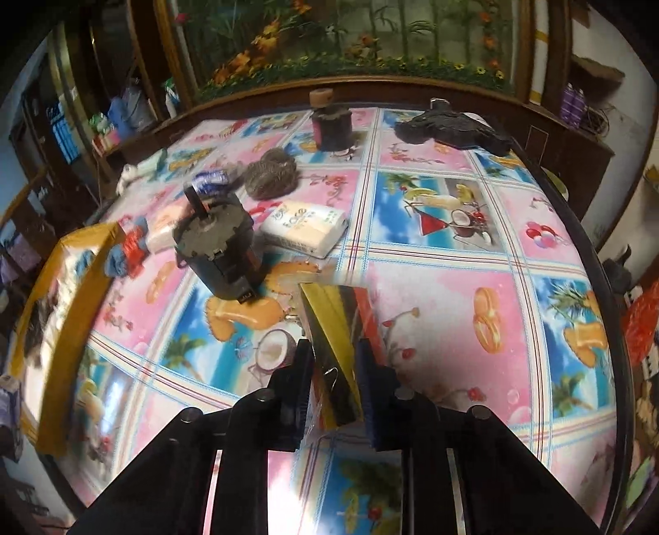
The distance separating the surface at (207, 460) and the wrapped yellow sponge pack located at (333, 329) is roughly 3.4 inches.
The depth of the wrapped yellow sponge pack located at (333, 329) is 4.9 inches.
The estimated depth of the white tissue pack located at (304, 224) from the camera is 7.4 inches.
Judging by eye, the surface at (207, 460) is 2.1 inches from the camera.
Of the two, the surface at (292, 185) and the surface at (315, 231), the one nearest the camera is the surface at (315, 231).
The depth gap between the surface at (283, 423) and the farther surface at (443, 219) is 5.3 inches.
